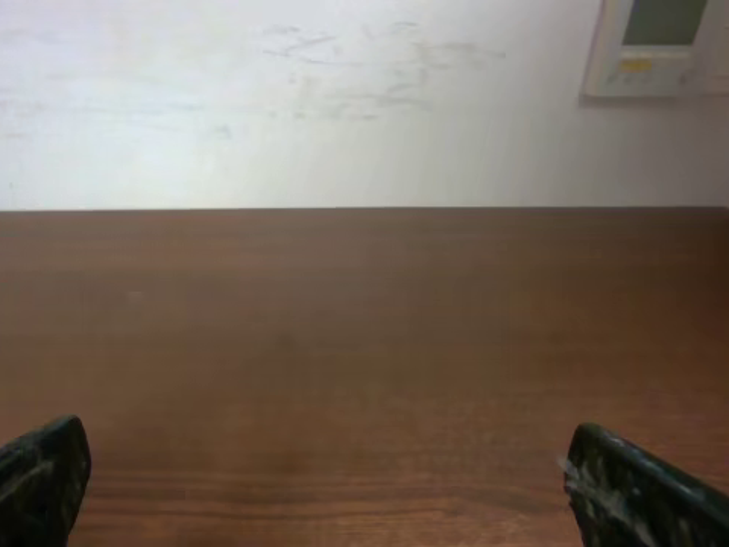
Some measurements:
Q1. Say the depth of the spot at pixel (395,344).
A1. 0.398 metres

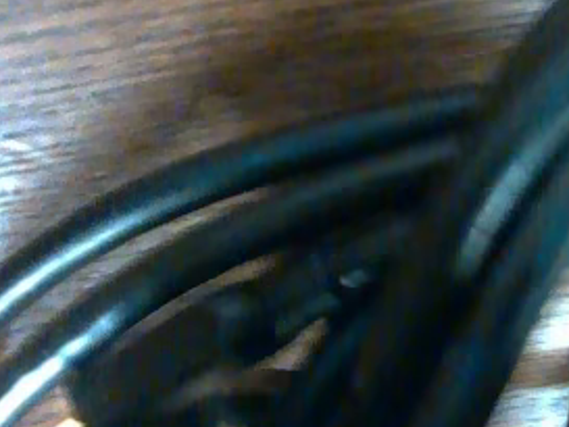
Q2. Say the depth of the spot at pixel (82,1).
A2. 0.084 metres

